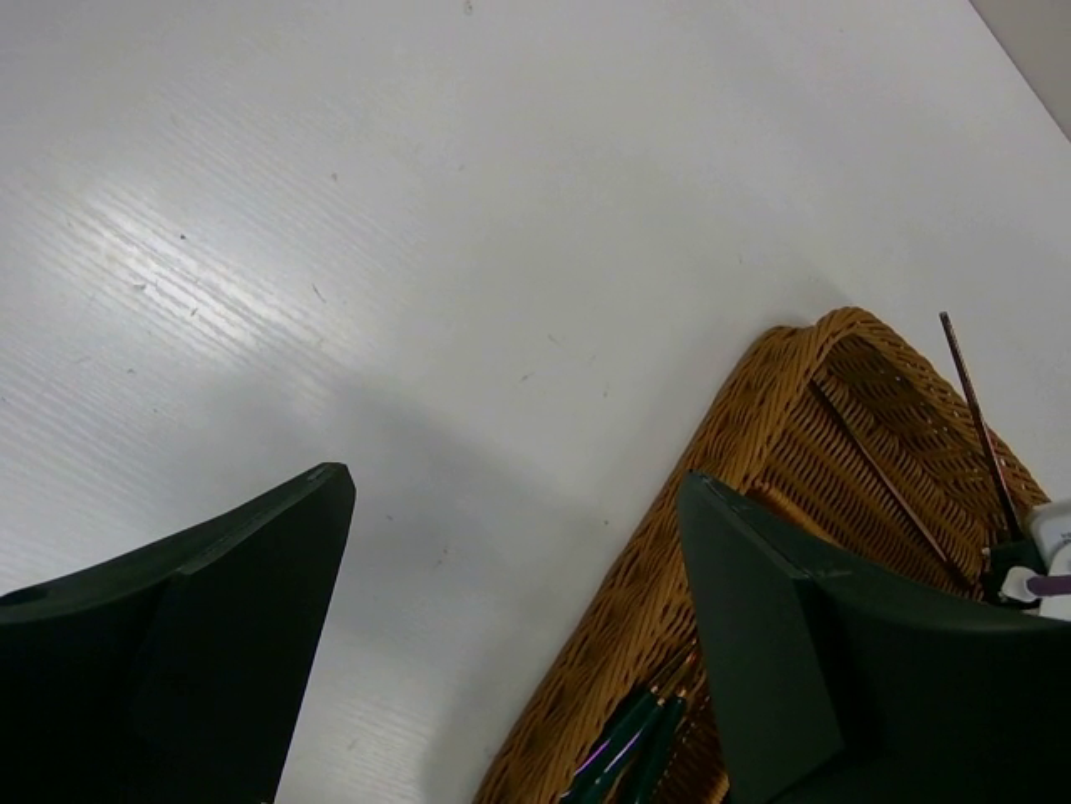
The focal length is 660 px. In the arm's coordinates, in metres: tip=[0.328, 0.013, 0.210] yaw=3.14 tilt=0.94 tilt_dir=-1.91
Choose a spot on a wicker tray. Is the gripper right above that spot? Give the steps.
Wicker tray: pixel (767, 439)
Spot straight below the gripper: (366, 433)
Gap right in the picture ≈ 0.202 m
Gap up in the picture ≈ -0.004 m
Picture right, in the arm's axes = (cos(yaw), sin(yaw)) = (cos(3.14), sin(3.14)) = (-1.000, 0.002)
Picture up, in the arm's axes = (-sin(yaw), cos(yaw)) = (-0.002, -1.000)
Move = gap right * picture right + gap up * picture up = 0.202 * (-1.000, 0.002) + (-0.004) * (-0.002, -1.000) = (-0.202, 0.004) m
Goal = tip + move = (0.328, 0.013) + (-0.202, 0.004) = (0.126, 0.017) m
Distance to move = sqrt((-0.202)^2 + 0.004^2) = 0.202 m
Lined up (within 0.02 m)? 0.202 >= 0.02, so no
